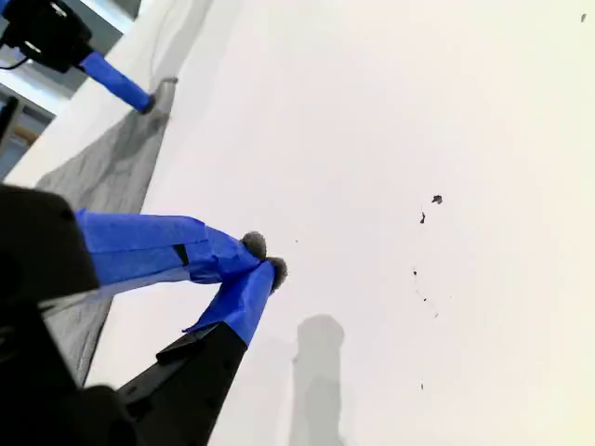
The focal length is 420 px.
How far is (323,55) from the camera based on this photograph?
0.856 ft

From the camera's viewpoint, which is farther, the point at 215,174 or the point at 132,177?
the point at 132,177

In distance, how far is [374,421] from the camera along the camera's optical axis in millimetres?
134

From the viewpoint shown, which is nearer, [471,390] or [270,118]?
[471,390]

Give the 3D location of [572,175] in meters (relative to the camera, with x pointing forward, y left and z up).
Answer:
(0.127, -0.082, 0.014)

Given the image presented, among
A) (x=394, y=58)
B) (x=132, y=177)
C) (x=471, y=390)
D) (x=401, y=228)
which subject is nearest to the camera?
(x=471, y=390)

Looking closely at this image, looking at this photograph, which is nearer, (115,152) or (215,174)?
(215,174)

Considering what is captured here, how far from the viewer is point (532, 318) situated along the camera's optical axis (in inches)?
4.62

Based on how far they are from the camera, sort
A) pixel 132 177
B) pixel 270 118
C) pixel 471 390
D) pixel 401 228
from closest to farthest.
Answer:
1. pixel 471 390
2. pixel 401 228
3. pixel 270 118
4. pixel 132 177

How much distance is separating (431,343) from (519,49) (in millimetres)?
116

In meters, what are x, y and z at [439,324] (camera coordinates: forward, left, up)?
(0.134, -0.044, -0.033)

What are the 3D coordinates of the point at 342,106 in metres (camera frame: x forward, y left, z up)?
(0.223, -0.022, 0.062)

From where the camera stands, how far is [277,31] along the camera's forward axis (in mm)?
326

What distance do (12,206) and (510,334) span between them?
0.122m

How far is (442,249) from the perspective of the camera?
0.145m

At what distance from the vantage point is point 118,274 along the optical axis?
0.081m

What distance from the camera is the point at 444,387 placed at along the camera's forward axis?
0.125 metres

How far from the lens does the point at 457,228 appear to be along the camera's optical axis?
0.145m

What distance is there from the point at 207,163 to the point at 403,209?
0.592ft

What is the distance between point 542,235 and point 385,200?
6.2 cm

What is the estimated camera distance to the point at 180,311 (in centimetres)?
24.0

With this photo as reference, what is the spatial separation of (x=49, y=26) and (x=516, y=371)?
42.7cm

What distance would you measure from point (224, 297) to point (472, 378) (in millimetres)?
74
